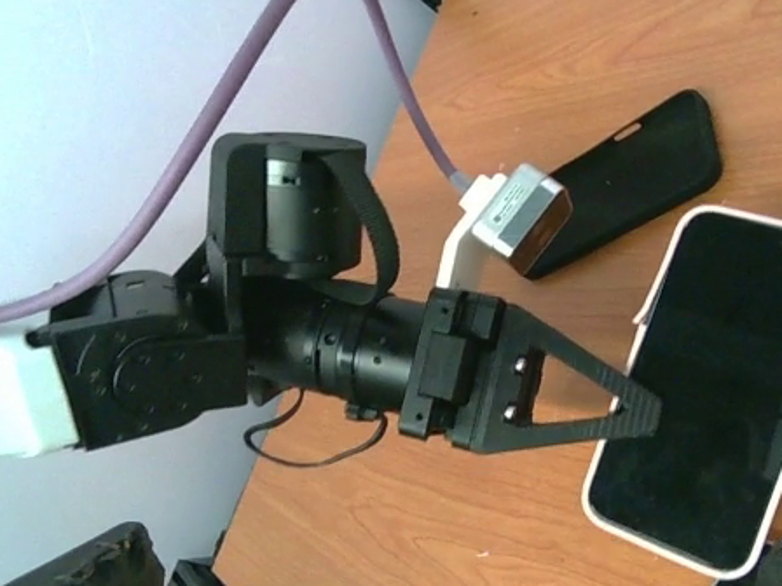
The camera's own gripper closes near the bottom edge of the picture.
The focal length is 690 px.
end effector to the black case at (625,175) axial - 14 inches
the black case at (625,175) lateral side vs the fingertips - Right
